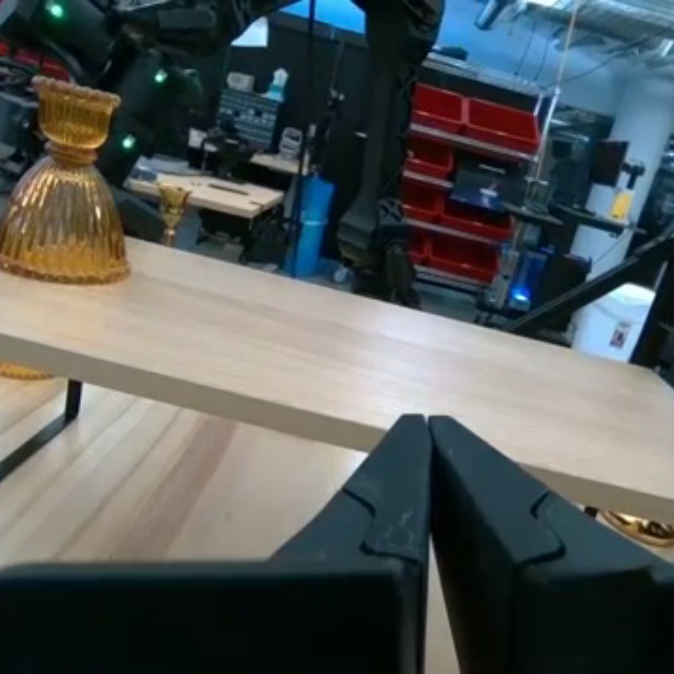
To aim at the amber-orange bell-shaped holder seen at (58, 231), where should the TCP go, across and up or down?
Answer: 16.2 cm left and 0.7 cm up
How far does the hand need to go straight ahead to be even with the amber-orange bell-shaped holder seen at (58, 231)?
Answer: 19.3 cm
